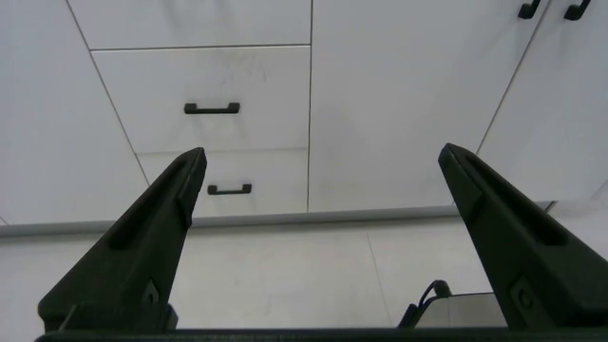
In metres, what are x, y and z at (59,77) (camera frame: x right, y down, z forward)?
(-0.431, -0.174, 0.544)

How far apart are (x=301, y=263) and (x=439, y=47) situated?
580 mm

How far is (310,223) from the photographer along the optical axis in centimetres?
89.6

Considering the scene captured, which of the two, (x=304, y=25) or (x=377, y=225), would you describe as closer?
(x=304, y=25)

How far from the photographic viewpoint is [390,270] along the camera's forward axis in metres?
0.804

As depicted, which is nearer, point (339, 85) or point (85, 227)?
point (339, 85)

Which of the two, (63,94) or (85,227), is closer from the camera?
(63,94)

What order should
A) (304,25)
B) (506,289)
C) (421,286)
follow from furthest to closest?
(421,286), (304,25), (506,289)

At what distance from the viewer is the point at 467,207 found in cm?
11.1

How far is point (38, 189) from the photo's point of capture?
0.694 m

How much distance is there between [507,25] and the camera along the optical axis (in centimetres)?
53.3

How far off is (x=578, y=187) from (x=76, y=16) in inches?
45.87

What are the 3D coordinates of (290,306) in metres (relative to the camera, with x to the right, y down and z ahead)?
(-0.032, 0.308, 0.732)

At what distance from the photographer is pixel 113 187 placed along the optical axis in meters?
0.708

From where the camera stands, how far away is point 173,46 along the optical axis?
20.42 inches

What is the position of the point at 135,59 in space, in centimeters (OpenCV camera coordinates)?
(-28.9, -20.0, 53.0)

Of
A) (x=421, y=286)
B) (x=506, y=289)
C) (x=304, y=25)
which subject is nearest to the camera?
(x=506, y=289)

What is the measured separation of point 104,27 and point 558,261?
2.051 ft

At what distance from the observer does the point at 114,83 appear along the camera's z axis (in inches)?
21.82

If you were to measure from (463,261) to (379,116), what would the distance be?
481 mm

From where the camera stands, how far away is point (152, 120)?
1.987ft

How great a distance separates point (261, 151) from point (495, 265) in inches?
23.34

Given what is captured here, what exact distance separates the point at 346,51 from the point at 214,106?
264 mm
